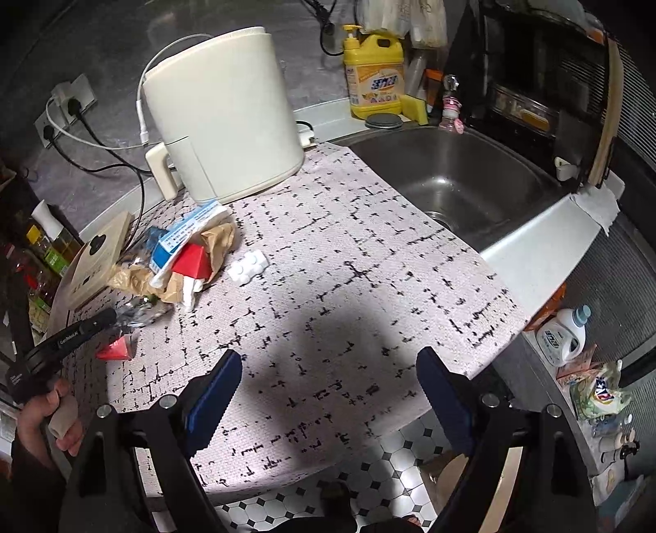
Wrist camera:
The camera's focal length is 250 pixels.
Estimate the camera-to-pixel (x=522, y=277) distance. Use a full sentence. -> Pixel (x=522, y=277) has a depth from the camera of 21.1 cm.
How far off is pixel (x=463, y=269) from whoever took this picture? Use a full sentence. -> The z-distance from the camera to pixel (x=463, y=269) is 22.5 cm.
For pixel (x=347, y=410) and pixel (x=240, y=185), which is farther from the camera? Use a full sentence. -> In this photo, of pixel (x=347, y=410) and pixel (x=240, y=185), the more distant one is pixel (x=240, y=185).
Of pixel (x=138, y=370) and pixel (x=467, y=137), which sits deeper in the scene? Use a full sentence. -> Between pixel (x=138, y=370) and pixel (x=467, y=137), the one lying at greater depth is pixel (x=467, y=137).
